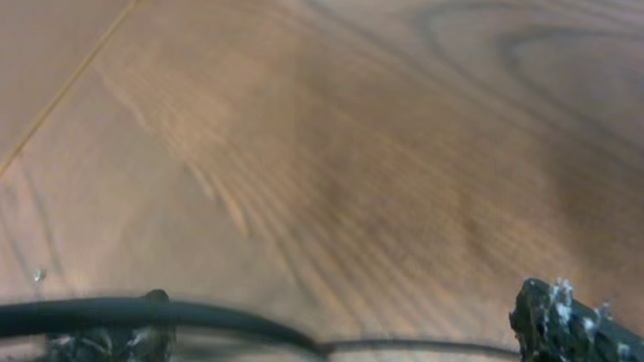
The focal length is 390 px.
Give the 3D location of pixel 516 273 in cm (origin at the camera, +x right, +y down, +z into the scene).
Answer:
(12.0, 5.7, 23.5)

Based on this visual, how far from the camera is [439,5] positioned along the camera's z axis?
34.5 cm

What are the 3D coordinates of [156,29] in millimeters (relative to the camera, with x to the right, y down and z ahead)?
(-248, -228, 590)

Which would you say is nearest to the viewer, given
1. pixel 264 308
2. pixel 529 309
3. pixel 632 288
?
pixel 529 309

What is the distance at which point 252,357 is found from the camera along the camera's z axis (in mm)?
301

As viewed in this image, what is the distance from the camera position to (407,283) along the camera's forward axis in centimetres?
26.5

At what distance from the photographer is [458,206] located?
268 millimetres

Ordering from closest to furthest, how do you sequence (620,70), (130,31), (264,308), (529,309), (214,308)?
(529,309), (620,70), (264,308), (214,308), (130,31)

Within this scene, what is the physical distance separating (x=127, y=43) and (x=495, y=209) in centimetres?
60.4

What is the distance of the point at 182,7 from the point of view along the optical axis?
1.894 ft

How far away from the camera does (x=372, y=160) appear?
0.317 meters

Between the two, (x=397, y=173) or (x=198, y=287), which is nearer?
(x=397, y=173)

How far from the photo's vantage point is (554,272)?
225 mm

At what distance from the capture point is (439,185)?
0.281 meters

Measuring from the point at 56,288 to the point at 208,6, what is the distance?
0.407 meters

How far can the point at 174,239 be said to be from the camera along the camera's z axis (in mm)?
395

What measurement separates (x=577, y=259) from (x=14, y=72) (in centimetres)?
77.6

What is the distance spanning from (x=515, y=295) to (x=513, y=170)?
82mm

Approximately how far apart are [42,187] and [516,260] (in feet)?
2.050

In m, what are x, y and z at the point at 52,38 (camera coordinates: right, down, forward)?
(-0.427, -0.225, 0.626)

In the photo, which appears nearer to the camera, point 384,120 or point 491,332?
point 491,332

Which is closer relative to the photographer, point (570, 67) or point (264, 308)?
point (570, 67)

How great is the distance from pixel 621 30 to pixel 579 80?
0.148 feet
